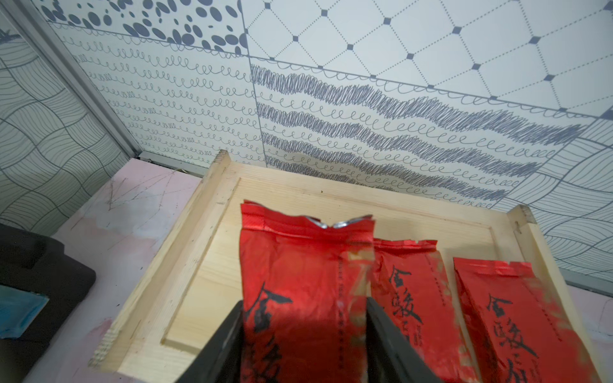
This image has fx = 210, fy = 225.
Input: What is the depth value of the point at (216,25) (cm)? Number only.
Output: 28.2
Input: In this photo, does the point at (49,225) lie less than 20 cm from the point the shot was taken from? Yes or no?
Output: no
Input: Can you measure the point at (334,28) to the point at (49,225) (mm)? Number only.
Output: 640
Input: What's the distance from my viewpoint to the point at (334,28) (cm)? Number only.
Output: 24.3
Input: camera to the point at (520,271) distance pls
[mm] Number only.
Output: 165
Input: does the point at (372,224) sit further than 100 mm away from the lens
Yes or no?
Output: no
